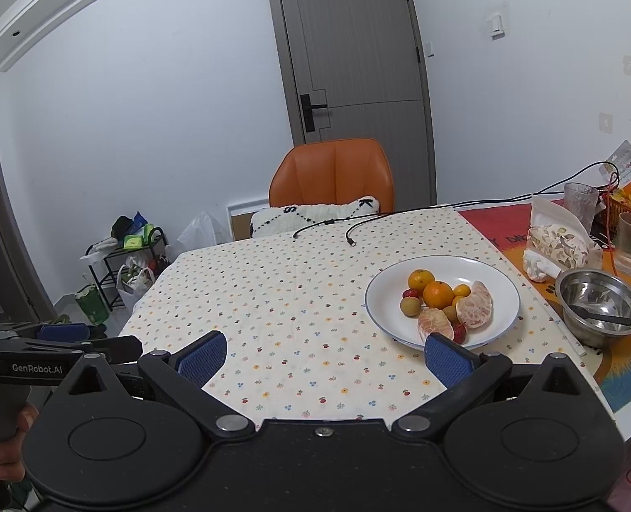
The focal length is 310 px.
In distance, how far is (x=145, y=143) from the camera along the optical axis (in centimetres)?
175.0

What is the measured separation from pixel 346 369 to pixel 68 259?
9.072 feet

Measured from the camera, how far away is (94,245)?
1880mm

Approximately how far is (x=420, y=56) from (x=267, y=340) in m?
1.966

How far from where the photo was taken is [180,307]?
53.3 centimetres

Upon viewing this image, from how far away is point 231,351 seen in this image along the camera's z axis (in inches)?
16.04

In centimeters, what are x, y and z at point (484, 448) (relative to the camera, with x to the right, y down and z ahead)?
(3.1, 3.5, 4.2)

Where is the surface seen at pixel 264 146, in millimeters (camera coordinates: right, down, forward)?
(-320, -684, 1840)

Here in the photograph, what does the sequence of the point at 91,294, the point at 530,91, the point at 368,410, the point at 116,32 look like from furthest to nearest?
the point at 91,294 > the point at 116,32 > the point at 530,91 > the point at 368,410

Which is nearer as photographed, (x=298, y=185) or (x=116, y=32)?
(x=298, y=185)

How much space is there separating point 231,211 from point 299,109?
0.790m

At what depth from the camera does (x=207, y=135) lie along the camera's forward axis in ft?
5.837

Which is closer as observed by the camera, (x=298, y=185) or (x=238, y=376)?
(x=238, y=376)

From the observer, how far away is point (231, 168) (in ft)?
6.187

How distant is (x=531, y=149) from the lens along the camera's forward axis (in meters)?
0.904

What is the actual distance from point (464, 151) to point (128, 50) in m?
2.219

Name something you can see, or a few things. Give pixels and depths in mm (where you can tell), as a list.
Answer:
- steel bowl (599, 305)
- snack bag (559, 243): 406 mm
- white plate (497, 276): 390 mm
- small brown fruit (410, 306): 395 mm
- table (294, 301): 493 mm

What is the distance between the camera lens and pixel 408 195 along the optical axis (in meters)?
2.013
